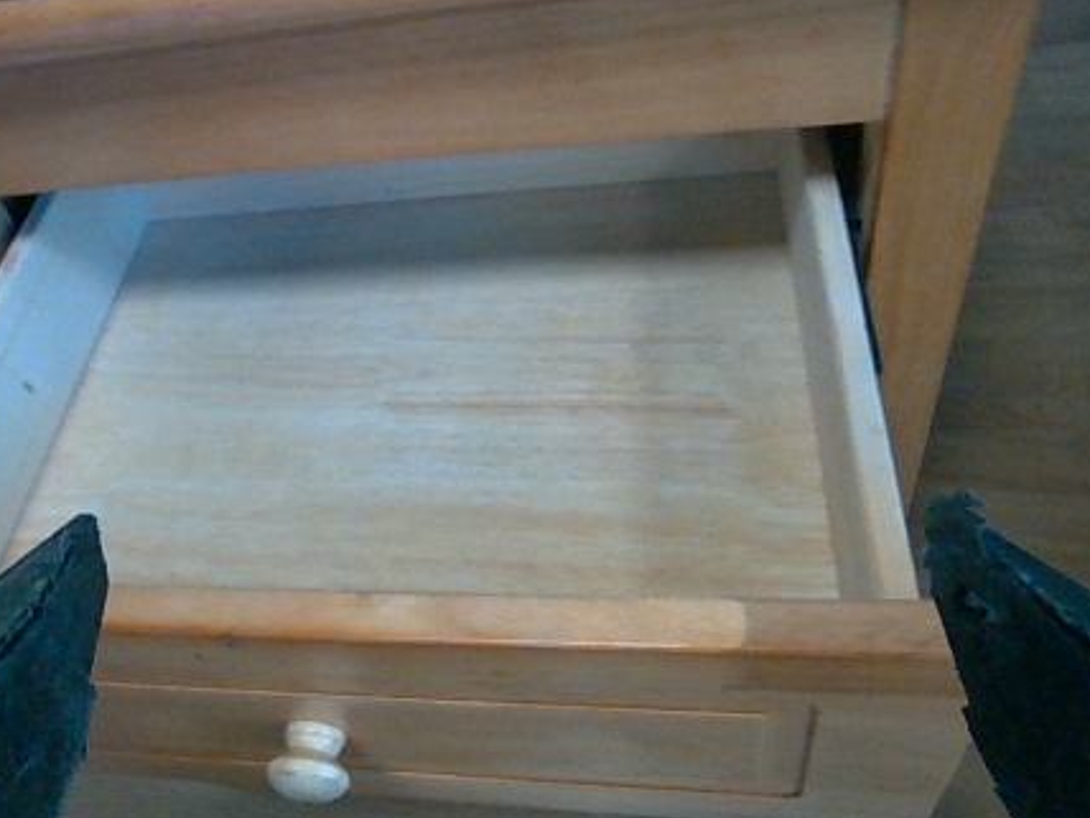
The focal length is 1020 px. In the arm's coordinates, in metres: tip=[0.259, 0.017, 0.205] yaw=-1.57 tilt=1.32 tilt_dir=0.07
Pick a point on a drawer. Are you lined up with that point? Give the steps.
Drawer: pixel (444, 396)
Going straight down, the gripper lands: below the image
Offset right in the image ~ -0.058 m
Offset up in the image ~ 0.225 m
Image right, in the arm's axes = (cos(yaw), sin(yaw)) = (cos(-1.57), sin(-1.57)) = (0.001, -1.000)
Image up, in the arm's axes = (-sin(yaw), cos(yaw)) = (1.000, 0.001)
Move = offset right * image right + offset up * image up = -0.058 * (0.001, -1.000) + 0.225 * (1.000, 0.001) = (0.225, 0.058) m
Goal = tip + move = (0.259, 0.017) + (0.225, 0.058) = (0.484, 0.075) m
Length of the move = sqrt(0.225**2 + 0.058**2) = 0.232 m
Lined up (within 0.02 m)? 0.232 >= 0.02, so no
